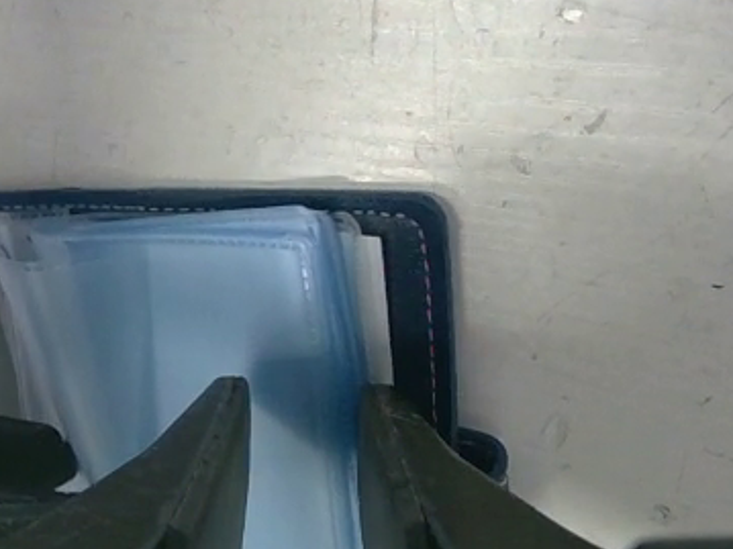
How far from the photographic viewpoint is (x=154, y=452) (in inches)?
4.11

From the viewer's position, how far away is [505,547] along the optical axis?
78 millimetres

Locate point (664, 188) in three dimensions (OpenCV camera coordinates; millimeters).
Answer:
(42, -12, 127)

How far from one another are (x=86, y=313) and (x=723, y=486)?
0.119 meters

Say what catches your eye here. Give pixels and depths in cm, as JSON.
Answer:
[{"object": "card holder", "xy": [409, 294], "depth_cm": 14.5}]

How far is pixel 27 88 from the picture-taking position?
164 millimetres

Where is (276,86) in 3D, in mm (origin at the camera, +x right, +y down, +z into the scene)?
(-15, -30, 144)

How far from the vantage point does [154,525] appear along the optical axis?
0.270ft

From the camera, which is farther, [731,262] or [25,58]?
[25,58]

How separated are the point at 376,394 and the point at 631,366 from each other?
0.040 metres

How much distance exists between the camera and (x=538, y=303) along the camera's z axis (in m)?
0.140

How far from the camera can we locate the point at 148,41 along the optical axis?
0.150 meters

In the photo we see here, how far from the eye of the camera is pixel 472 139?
0.442ft

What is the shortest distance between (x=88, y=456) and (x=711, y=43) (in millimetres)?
141

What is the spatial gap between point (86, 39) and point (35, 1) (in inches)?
0.48

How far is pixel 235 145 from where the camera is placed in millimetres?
151

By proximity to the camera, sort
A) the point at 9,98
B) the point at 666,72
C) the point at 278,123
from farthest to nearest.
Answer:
the point at 9,98 > the point at 278,123 > the point at 666,72

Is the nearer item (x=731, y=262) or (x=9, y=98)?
(x=731, y=262)
